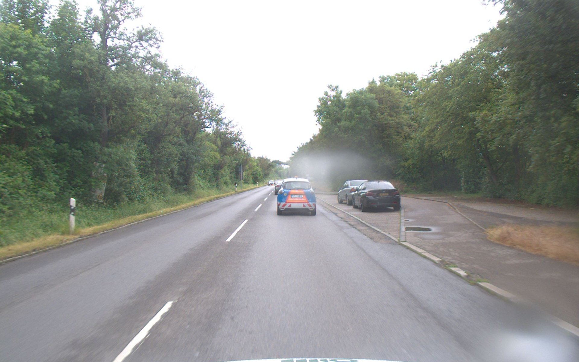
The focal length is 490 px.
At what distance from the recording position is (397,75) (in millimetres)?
67119

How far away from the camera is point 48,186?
64.0ft

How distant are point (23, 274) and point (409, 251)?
7.74 meters

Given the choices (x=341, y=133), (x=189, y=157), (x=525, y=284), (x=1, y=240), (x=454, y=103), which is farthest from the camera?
(x=341, y=133)

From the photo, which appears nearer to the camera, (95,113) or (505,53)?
(505,53)

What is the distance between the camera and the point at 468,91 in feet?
105

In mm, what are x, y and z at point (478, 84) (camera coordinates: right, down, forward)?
(12596, -6051, 33228)

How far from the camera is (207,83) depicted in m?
44.0

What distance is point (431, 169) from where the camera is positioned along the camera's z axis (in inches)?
1918

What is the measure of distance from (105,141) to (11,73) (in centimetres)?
588

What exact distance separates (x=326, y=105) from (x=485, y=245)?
47.3 m

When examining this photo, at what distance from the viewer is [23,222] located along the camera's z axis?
16260 mm

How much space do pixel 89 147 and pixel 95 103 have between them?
2626 mm

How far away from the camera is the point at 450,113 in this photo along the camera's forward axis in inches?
1347

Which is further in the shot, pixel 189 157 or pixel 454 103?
pixel 189 157

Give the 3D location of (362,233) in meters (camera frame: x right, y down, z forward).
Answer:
(2.00, 1.56, 14.30)

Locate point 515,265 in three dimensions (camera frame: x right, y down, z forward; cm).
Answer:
(388, 146, 854)

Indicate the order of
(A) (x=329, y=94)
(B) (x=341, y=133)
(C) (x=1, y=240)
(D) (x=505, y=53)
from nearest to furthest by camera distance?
(D) (x=505, y=53), (C) (x=1, y=240), (B) (x=341, y=133), (A) (x=329, y=94)

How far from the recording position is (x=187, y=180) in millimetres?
44020

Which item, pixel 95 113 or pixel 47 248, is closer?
pixel 47 248

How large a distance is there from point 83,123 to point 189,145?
23.1 metres

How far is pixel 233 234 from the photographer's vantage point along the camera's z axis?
13752 mm

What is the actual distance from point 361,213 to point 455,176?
29.4 metres
